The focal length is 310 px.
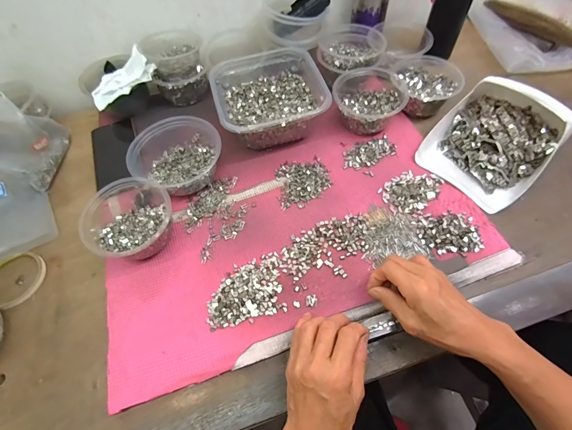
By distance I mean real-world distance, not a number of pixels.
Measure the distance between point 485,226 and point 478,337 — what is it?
18.8 centimetres

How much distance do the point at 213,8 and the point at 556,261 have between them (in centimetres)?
67.2

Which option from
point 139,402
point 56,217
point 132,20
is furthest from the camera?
point 132,20

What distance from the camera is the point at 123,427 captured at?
34.4 centimetres

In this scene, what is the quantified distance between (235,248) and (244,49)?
16.09 inches

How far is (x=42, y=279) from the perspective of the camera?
1.449ft

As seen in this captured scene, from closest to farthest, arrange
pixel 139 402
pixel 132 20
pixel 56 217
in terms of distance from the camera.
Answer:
1. pixel 139 402
2. pixel 56 217
3. pixel 132 20

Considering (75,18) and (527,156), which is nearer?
(527,156)

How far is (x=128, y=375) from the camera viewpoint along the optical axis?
36.1 cm

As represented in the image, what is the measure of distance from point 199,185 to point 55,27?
0.367 m

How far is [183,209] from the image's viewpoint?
477mm

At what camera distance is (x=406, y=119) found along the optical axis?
54.0 centimetres

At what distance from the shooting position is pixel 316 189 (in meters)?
0.475

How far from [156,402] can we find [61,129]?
0.492m

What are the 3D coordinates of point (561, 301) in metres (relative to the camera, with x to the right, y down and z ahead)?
(0.334, 0.104, 0.380)

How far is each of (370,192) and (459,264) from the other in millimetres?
153

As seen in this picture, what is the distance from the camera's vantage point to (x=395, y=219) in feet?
1.450

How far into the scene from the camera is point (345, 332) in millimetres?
313

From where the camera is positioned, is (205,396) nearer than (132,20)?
Yes

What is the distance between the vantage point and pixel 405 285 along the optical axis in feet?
1.055

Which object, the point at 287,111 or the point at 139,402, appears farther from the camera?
the point at 287,111

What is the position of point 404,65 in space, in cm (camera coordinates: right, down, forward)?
(21.8, -27.5, 58.0)

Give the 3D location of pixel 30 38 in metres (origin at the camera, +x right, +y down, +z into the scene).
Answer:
(-0.419, -0.289, 0.513)
